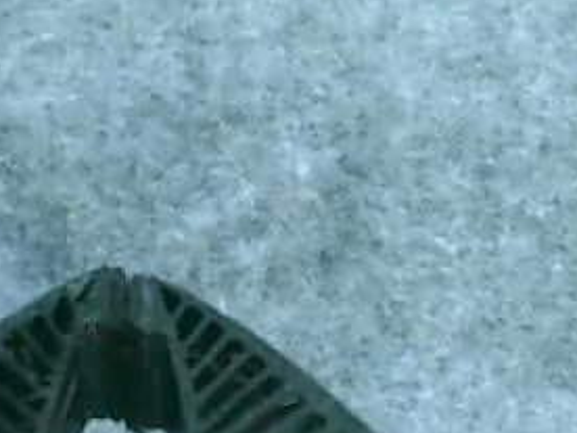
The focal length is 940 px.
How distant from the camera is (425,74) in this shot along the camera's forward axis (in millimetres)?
164

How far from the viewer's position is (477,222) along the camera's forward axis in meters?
0.163

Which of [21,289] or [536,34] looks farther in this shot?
[536,34]

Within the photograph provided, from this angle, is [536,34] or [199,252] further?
[536,34]

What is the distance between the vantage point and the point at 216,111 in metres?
0.152

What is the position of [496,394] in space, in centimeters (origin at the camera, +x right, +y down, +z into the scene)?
(3.3, 2.8, 16.0)

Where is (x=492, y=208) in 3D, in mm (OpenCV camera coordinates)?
(34, -2, 164)

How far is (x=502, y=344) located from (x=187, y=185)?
0.190ft

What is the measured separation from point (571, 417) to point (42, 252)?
8.9cm

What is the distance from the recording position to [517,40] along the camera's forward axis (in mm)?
170

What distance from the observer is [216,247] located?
14.9cm

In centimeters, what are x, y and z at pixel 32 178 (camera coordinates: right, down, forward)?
(-3.9, -0.6, 14.2)

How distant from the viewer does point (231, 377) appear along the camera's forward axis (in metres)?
0.106

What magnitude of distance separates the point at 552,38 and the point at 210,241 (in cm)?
7.3

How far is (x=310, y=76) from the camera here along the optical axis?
0.158m

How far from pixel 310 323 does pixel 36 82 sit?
5.7 centimetres

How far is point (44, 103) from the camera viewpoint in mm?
144

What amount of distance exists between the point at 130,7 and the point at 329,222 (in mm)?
48

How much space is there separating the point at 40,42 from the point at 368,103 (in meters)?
0.056

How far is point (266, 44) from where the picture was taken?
0.156 meters
